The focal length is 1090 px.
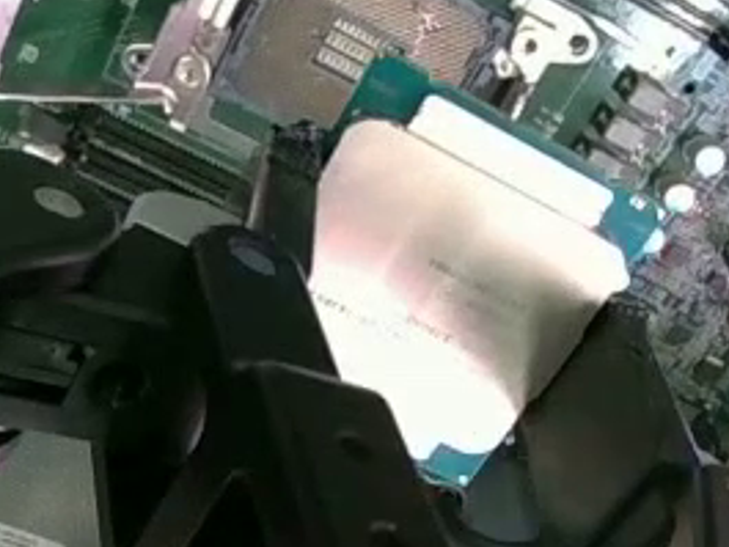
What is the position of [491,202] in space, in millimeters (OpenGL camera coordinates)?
(17, 9, -146)

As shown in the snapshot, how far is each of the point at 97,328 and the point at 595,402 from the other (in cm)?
7.3

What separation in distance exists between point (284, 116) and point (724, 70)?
112 millimetres

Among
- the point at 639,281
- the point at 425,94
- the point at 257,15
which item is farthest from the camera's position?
the point at 639,281

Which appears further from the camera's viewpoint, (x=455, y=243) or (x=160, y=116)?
(x=160, y=116)

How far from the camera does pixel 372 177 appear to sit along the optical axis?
145 mm

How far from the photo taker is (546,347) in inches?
6.21

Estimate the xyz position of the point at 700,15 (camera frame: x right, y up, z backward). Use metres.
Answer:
(0.082, 0.063, -0.271)

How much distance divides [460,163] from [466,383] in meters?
0.035

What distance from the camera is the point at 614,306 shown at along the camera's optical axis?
153 millimetres

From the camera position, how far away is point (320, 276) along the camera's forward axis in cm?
15.1

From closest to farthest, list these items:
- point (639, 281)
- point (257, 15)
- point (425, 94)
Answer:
point (425, 94), point (257, 15), point (639, 281)

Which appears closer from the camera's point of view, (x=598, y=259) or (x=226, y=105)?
(x=598, y=259)

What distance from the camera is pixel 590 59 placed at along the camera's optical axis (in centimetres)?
27.8

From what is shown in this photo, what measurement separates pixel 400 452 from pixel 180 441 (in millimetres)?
26

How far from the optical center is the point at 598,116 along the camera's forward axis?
0.285 m

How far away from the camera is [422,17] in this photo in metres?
0.269

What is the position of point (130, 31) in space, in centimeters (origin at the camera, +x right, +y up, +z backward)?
(-5.8, 6.0, -27.3)

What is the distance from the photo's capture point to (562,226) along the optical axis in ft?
0.486

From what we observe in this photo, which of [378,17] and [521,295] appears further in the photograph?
[378,17]

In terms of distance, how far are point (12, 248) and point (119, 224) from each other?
0.052 ft

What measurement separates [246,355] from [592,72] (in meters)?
0.204

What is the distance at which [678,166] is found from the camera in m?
0.292
